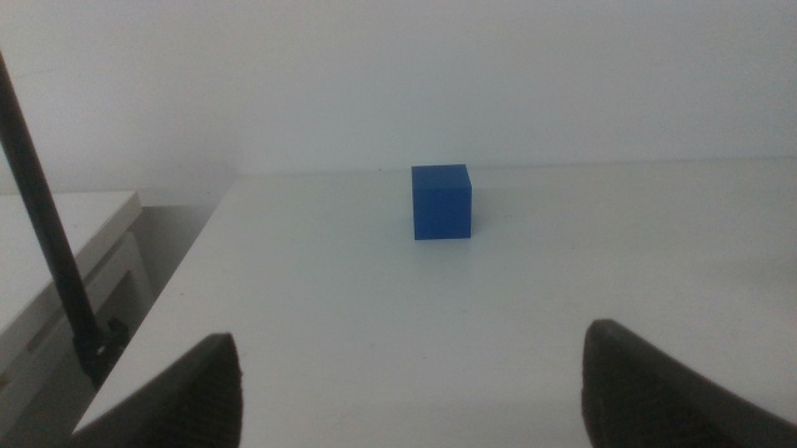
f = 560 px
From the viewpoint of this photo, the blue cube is 491 millimetres away.
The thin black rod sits 427 millimetres from the gripper's fingertips.
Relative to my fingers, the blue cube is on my right.
